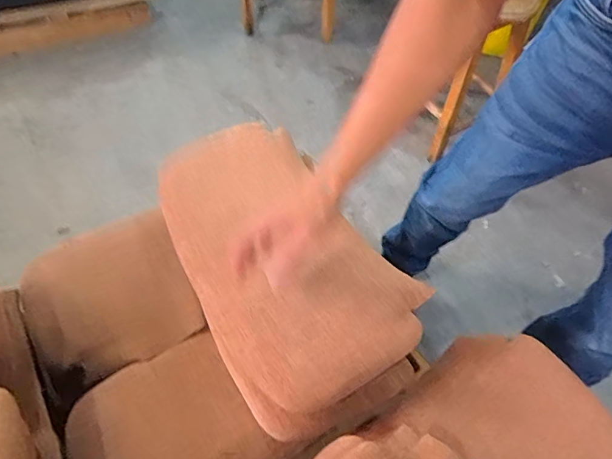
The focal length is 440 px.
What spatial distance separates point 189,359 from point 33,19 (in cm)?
152.5

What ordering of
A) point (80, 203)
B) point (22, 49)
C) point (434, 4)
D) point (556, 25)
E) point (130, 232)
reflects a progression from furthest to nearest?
point (22, 49), point (80, 203), point (130, 232), point (556, 25), point (434, 4)

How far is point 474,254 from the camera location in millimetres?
1157

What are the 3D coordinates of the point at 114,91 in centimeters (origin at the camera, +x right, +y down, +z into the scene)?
(-64.0, -46.5, 152.5)

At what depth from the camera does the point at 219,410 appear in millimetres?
560

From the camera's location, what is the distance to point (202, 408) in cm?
56.2

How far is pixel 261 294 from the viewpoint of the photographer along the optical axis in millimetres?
527

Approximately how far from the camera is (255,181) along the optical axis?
64.0 centimetres

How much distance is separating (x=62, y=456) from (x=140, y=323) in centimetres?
17.7

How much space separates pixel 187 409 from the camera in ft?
1.850

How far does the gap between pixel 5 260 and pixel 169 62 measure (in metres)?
0.888

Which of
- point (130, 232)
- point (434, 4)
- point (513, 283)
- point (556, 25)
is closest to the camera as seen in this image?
point (434, 4)

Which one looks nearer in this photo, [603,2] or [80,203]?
[603,2]

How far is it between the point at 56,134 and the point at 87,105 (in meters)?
0.154

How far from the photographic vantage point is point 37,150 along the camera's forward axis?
4.352ft

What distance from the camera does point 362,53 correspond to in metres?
1.605

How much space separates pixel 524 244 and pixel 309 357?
91.5 centimetres

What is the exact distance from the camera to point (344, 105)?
4.821 ft

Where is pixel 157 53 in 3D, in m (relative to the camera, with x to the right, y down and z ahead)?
(-0.543, -0.649, 1.654)

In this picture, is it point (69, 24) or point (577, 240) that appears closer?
point (577, 240)

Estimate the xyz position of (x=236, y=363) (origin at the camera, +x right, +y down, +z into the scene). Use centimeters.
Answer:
(-8.0, 15.7, 52.1)

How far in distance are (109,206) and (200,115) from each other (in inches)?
16.90

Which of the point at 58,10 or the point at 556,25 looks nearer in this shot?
the point at 556,25
